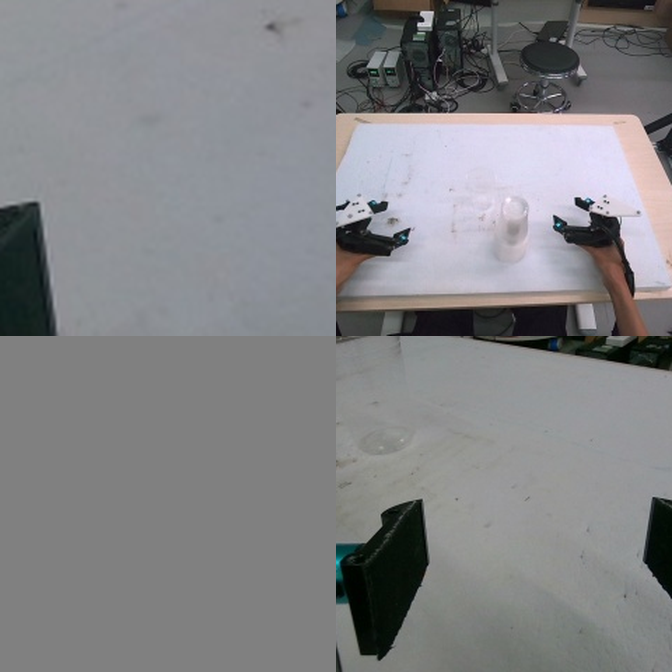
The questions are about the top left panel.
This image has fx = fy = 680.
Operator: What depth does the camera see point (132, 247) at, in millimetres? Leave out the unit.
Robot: 173
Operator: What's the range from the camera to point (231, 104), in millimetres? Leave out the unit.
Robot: 210
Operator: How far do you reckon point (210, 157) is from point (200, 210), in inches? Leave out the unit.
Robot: 0.8
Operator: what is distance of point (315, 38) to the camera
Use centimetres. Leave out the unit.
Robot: 23.0
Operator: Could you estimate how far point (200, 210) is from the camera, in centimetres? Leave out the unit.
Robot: 17.9
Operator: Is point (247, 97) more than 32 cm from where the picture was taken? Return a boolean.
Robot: false
